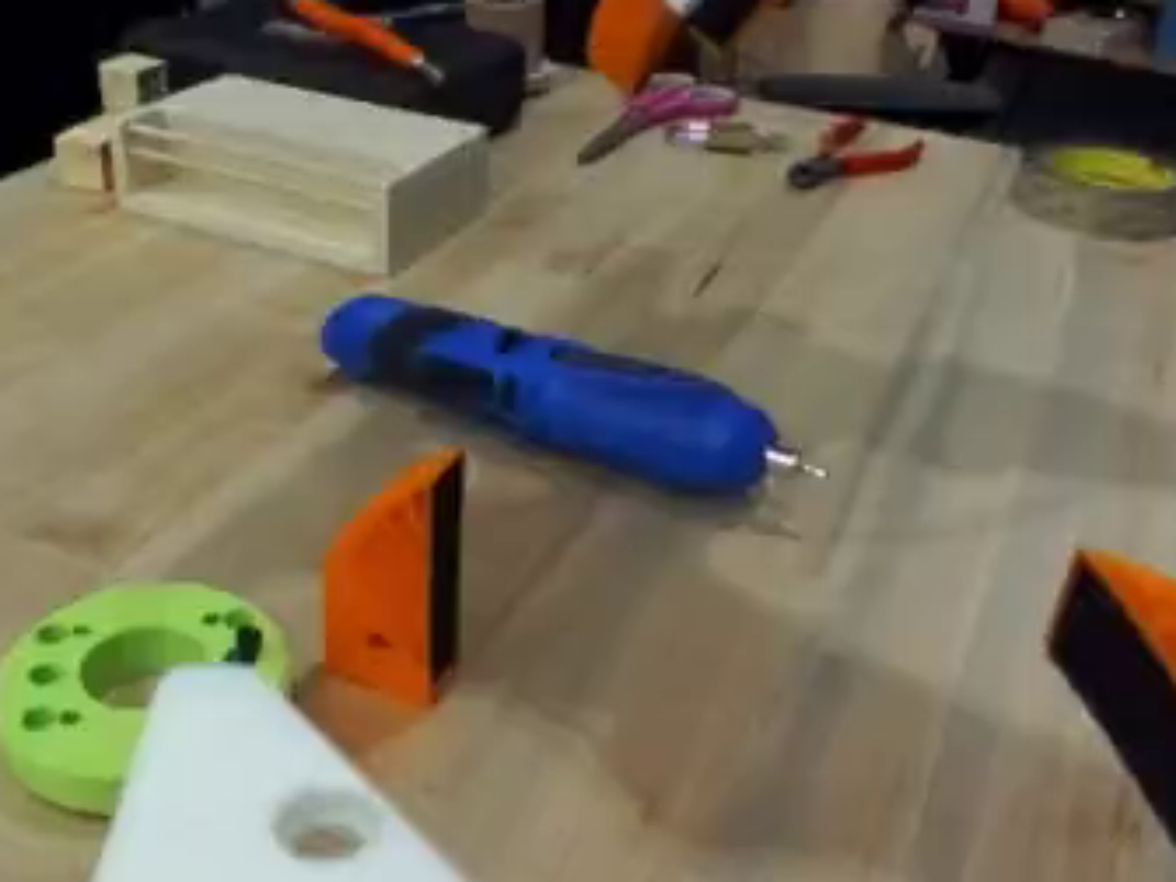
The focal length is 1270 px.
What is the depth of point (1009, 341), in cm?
64.2
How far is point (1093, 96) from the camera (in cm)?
203.3
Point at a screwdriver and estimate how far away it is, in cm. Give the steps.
Position in the image: (621, 411)
Opposite edges: (331, 314), (813, 475)
Apparent span = √((813 − 331)² + (475 − 314)²) = 508 px
Real span ≈ 22.0 cm
Distance from the camera = focal length × real span / apparent span = 1270 × 22.0 / 508 = 55.0 cm
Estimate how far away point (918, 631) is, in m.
0.449
